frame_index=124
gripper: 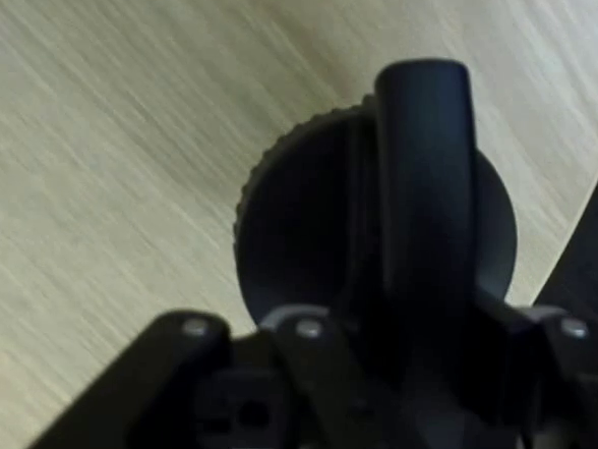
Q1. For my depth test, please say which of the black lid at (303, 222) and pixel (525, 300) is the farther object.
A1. Pixel (525, 300).

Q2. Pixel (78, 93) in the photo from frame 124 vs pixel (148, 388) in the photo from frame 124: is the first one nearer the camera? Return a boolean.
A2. False

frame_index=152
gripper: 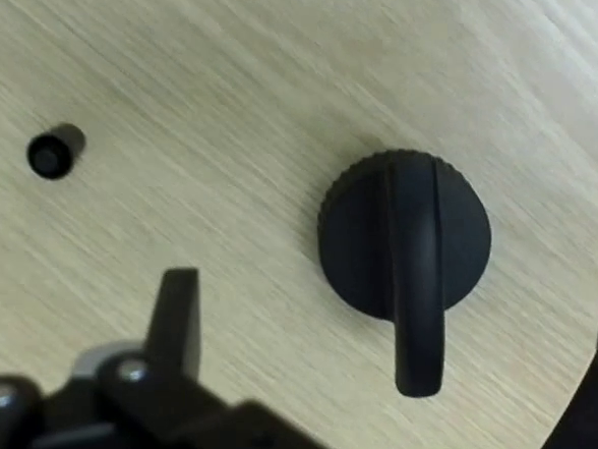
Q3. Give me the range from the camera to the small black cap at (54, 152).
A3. 0.280 meters.

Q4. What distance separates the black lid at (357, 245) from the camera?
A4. 0.298 meters.

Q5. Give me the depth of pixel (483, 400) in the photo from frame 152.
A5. 0.353 meters.

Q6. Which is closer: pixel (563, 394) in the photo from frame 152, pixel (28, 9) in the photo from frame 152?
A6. Pixel (28, 9) in the photo from frame 152.

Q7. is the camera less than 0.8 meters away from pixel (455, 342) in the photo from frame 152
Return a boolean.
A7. True

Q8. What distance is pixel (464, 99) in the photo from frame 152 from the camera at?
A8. 0.300 meters.

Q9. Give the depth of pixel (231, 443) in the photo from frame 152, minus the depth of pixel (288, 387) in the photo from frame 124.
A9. -0.023 meters.

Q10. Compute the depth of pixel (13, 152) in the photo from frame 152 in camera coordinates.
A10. 0.308 meters.

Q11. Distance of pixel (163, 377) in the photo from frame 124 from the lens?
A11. 0.109 meters.

